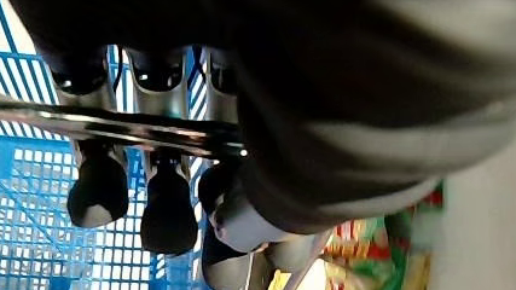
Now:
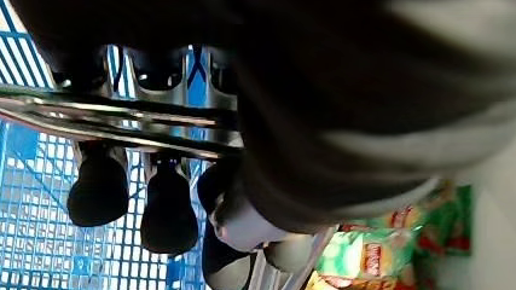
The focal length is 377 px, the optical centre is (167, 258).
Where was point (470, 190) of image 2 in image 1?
hidden
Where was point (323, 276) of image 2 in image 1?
hidden
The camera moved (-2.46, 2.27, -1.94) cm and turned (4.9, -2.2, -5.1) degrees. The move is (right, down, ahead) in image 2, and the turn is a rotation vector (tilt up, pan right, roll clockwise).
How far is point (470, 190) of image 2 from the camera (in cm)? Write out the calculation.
Same point in image 1: hidden, so can't triangulate
Estimated depth: about 79.7 cm
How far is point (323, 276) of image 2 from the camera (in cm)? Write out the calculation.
Same point in image 1: hidden, so can't triangulate
Estimated depth: about 70.9 cm
